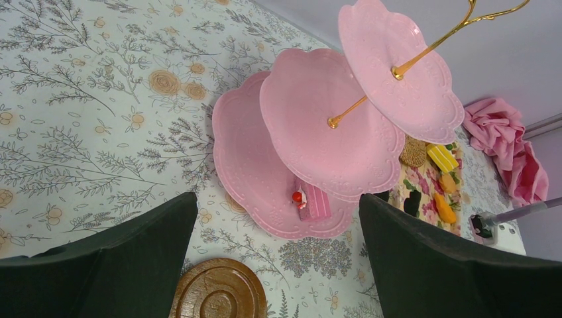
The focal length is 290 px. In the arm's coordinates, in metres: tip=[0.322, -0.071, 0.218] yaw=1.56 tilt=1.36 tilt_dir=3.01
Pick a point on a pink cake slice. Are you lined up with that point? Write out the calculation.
Pink cake slice: pixel (315, 212)
Going straight down, the gripper lands at: (190, 251)
Offset right in the picture ≈ 0.147 m
Offset up in the picture ≈ 0.058 m
Picture right, in the arm's axes = (cos(yaw), sin(yaw)) = (cos(1.56), sin(1.56)) = (0.011, 1.000)
Picture up, in the arm's axes = (-sin(yaw), cos(yaw)) = (-1.000, 0.011)
Move = offset right · picture right + offset up · picture up = 0.147 · (0.011, 1.000) + 0.058 · (-1.000, 0.011) = (-0.056, 0.148) m
Target = tip + move = (0.322, -0.071) + (-0.056, 0.148) = (0.266, 0.077) m
Distance to move = √((-0.056)² + 0.148²) = 0.158 m
Lined up (within 0.02 m)? 0.158 ≥ 0.02, so no
